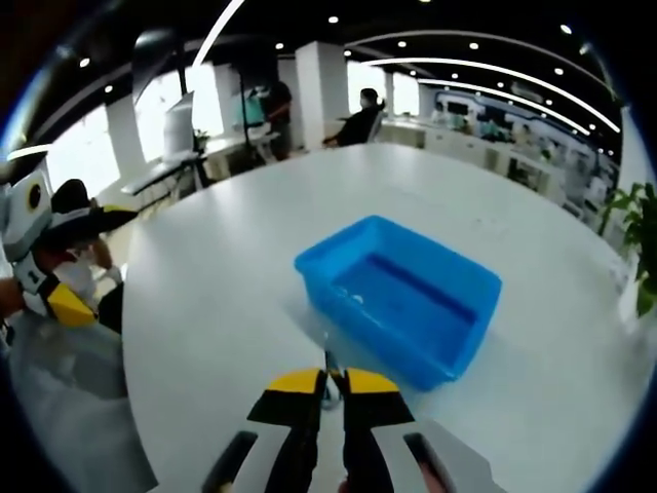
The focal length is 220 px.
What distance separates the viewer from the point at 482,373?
0.148 m

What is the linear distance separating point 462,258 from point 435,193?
1.072 ft

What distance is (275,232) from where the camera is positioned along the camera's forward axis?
0.348 m

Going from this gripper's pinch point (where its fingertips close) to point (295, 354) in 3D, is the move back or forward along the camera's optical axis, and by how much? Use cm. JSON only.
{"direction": "forward", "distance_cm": 5.9}

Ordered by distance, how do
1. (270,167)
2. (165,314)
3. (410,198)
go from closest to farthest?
(165,314) → (410,198) → (270,167)

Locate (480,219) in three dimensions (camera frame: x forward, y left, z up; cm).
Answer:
(36.2, -30.5, 8.7)

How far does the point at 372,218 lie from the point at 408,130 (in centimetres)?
351.2

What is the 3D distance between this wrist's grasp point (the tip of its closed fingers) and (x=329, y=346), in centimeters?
6.7

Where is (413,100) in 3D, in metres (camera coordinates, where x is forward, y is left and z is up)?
(4.195, -2.123, 4.192)

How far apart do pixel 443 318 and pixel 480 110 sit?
17.956ft

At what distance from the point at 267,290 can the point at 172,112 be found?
85.0cm

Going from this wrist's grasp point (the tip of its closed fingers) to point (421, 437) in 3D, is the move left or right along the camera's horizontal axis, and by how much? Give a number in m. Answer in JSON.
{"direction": "right", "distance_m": 0.022}

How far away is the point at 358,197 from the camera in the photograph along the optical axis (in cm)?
43.6

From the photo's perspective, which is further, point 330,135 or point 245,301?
point 330,135

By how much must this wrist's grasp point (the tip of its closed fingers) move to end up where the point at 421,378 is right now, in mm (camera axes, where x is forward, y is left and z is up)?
(19, -67, -31)

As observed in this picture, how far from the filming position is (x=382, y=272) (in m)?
0.258

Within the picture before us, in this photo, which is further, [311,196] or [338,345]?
[311,196]

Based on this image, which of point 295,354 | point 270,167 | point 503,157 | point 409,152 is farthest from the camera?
point 503,157

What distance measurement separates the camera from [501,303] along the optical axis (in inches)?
8.11

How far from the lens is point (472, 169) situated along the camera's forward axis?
66.4 cm

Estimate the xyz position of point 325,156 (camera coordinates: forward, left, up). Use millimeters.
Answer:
(756, 20, 398)

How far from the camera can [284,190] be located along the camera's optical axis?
1.631ft

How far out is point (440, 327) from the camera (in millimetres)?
193

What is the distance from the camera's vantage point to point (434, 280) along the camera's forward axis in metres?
0.226

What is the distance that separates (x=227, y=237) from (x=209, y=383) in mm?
256

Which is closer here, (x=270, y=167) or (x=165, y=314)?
(x=165, y=314)

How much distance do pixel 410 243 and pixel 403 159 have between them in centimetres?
61.1
